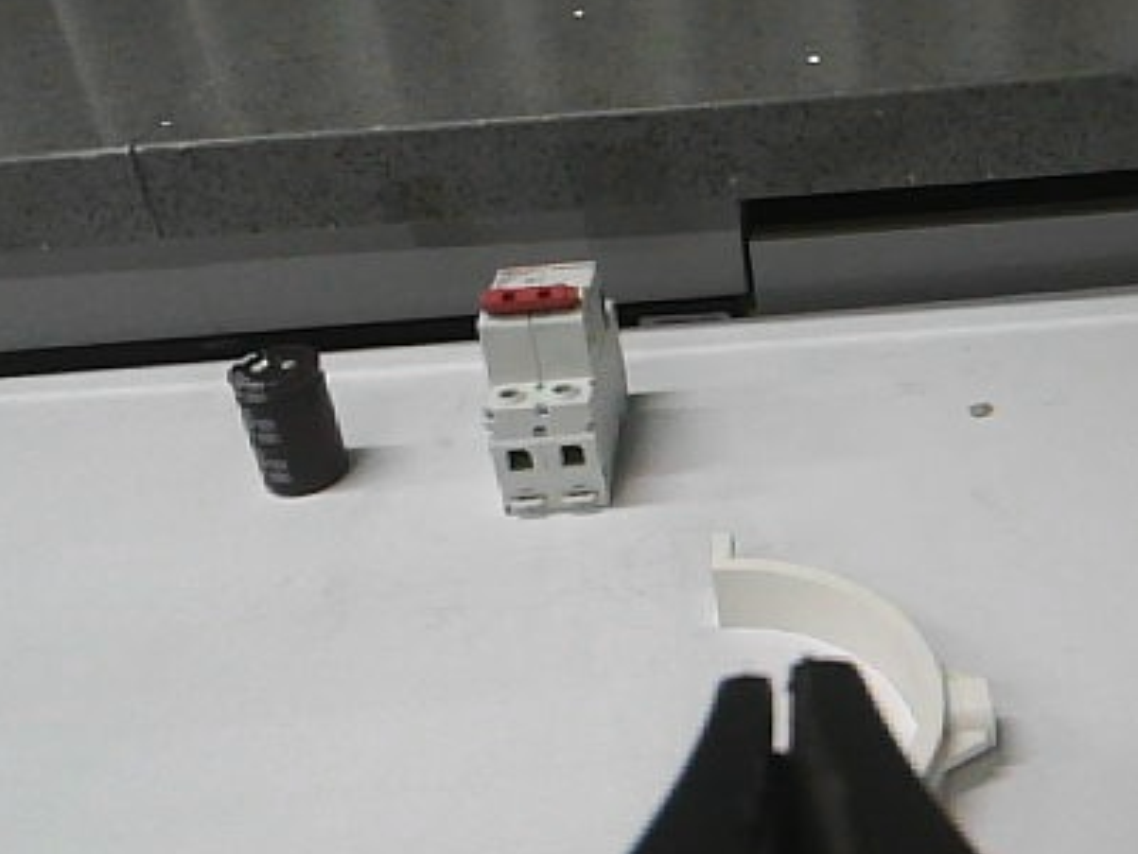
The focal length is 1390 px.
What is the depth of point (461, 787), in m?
0.363
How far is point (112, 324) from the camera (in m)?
0.592
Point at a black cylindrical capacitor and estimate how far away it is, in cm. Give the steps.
Position in the image: (282, 387)
Edge pixels: (266, 348), (314, 491)
Size in the image = sqrt((314 - 266)**2 + (491 - 348)**2) = 151 px
Physical size ~ 5.2 cm
Depth = focal length * physical size / size in the image = 1390 * 5.2 / 151 = 47.9 cm
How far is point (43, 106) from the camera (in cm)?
59.9
